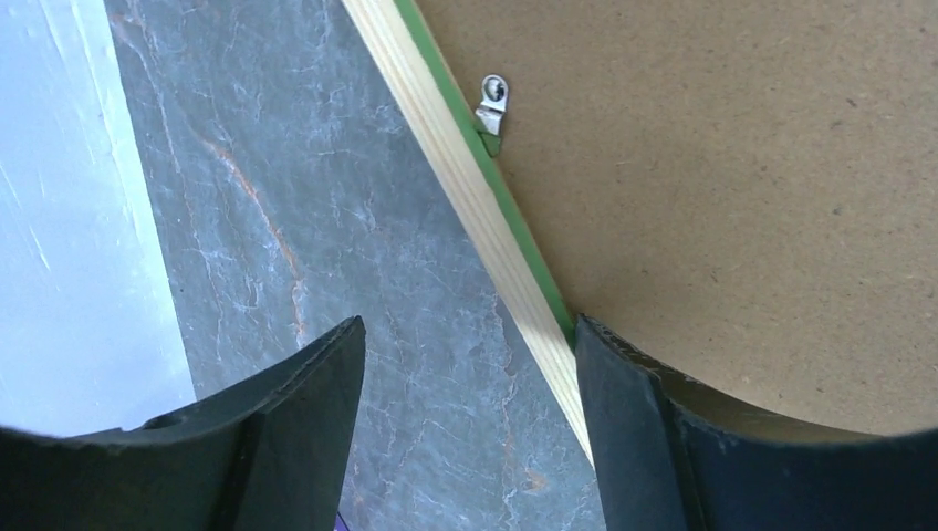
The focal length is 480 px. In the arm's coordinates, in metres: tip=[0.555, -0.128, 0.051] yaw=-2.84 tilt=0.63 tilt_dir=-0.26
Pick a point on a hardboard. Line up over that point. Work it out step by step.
Hardboard: pixel (718, 159)
Spot straight below the gripper: (495, 300)
Gap right in the picture ≈ 0.055 m
Gap up in the picture ≈ 0.057 m
Picture right, in the arm's axes = (cos(yaw), sin(yaw)) = (cos(-2.84), sin(-2.84)) = (-0.955, -0.297)
Picture up, in the arm's axes = (-sin(yaw), cos(yaw)) = (0.297, -0.955)
Move = gap right * picture right + gap up * picture up = 0.055 * (-0.955, -0.297) + 0.057 * (0.297, -0.955) = (-0.036, -0.071) m
Target = tip + move = (0.555, -0.128) + (-0.036, -0.071) = (0.519, -0.199) m
Length of the move = sqrt((-0.036)^2 + (-0.071)^2) = 0.080 m
Lined up to begin with (within 0.02 m)? 0.080 >= 0.02, so no
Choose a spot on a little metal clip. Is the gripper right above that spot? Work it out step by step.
Little metal clip: pixel (490, 111)
Spot straight below the gripper: (495, 300)
Gap right in the picture ≈ -0.004 m
Gap up in the picture ≈ 0.062 m
Picture right, in the arm's axes = (cos(yaw), sin(yaw)) = (cos(-2.84), sin(-2.84)) = (-0.955, -0.297)
Picture up, in the arm's axes = (-sin(yaw), cos(yaw)) = (0.297, -0.955)
Move = gap right * picture right + gap up * picture up = -0.004 * (-0.955, -0.297) + 0.062 * (0.297, -0.955) = (0.022, -0.058) m
Target = tip + move = (0.555, -0.128) + (0.022, -0.058) = (0.577, -0.186) m
Length of the move = sqrt(0.022^2 + (-0.058)^2) = 0.062 m
Lined up (within 0.02 m)? 0.062 >= 0.02, so no
